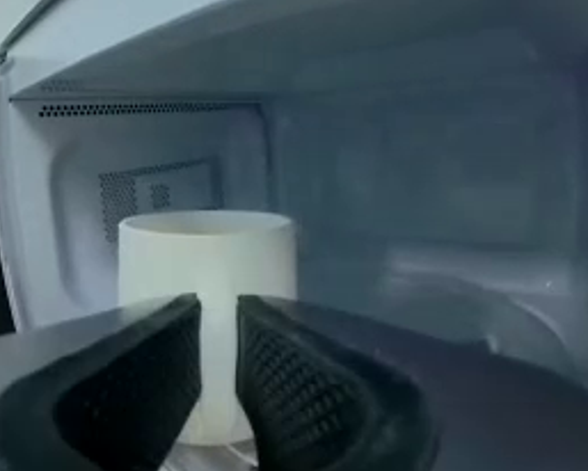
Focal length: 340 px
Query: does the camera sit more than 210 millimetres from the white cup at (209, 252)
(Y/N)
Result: N
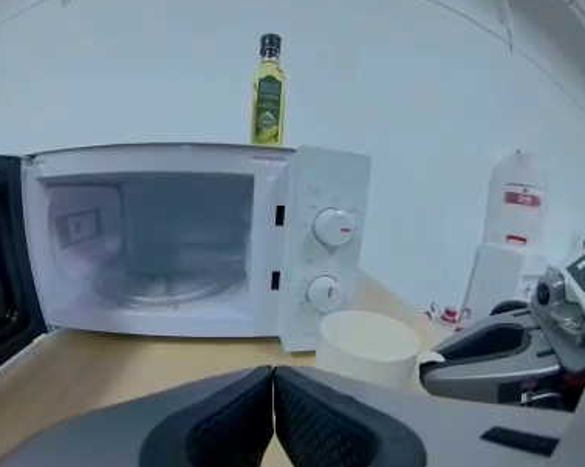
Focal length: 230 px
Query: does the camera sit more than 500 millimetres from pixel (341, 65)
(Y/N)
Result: Y
